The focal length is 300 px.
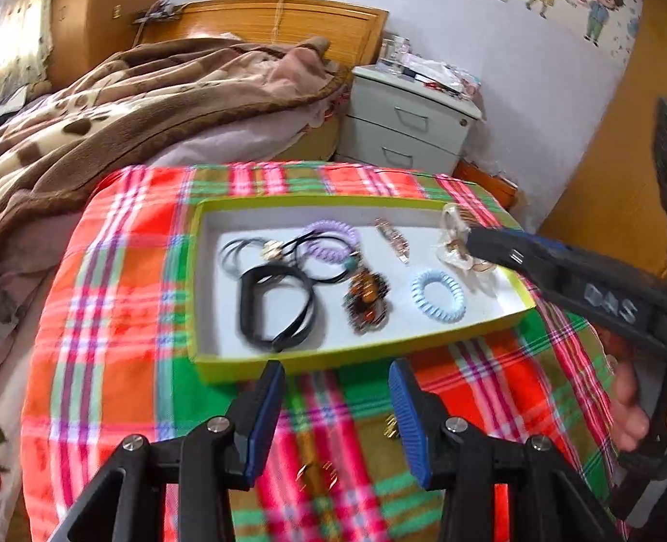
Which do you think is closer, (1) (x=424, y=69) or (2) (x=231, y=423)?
(2) (x=231, y=423)

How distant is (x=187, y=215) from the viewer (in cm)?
25.4

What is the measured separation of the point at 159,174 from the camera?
11.21 inches

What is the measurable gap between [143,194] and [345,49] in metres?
1.13

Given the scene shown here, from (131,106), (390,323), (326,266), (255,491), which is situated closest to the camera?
(255,491)

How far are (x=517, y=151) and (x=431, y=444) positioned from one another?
4.647 feet

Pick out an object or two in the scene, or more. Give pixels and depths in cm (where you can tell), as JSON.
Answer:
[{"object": "plaid cloth", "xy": [113, 306], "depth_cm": 17.6}, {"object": "yellow-rimmed tray", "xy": [259, 360]}]

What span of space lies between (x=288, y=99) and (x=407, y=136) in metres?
0.41

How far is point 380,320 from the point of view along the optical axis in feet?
0.70

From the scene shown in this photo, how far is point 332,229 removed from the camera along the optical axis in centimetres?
27.8

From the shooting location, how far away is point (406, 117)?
0.79 meters

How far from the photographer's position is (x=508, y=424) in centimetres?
17.7

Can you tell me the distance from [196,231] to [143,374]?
0.355 ft

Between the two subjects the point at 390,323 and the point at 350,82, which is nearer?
the point at 390,323

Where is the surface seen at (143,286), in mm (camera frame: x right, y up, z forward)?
(-146, -10, 194)

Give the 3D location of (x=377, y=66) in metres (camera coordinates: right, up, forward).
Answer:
(0.136, 0.646, 0.766)

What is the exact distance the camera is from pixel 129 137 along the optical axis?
1.160 ft

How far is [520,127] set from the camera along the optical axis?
100.9cm
